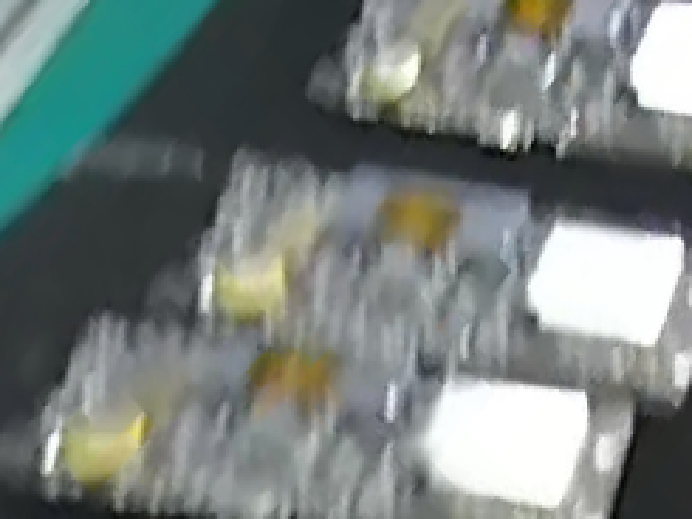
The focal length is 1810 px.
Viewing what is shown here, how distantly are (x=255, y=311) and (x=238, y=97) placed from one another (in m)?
0.106

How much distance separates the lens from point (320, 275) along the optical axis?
1.707 ft

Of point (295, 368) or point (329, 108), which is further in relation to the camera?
point (329, 108)

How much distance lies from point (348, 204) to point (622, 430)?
0.400ft

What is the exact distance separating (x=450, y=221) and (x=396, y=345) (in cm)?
5.2

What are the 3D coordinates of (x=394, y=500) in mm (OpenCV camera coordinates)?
(12, 59, 442)

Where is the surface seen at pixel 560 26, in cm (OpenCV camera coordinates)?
(6.9, -7.5, 58.0)

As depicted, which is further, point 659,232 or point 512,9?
point 512,9

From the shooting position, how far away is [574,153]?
0.551 metres

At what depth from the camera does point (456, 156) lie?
0.559 m

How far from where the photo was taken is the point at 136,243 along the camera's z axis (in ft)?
1.787

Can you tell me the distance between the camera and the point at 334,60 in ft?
1.953

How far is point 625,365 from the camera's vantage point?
49.0cm

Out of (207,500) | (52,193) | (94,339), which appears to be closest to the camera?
(207,500)

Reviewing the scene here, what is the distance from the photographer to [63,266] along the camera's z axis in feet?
1.778

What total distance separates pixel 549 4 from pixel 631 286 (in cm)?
12.6

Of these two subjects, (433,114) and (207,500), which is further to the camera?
(433,114)

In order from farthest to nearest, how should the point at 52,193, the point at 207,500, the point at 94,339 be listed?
the point at 52,193
the point at 94,339
the point at 207,500

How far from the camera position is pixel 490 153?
0.562m

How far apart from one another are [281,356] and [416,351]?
3.7 centimetres

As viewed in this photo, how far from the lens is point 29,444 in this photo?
0.464 meters

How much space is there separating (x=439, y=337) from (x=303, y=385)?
0.139 ft

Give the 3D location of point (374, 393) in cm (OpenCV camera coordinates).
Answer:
(0.7, 3.6, 48.1)
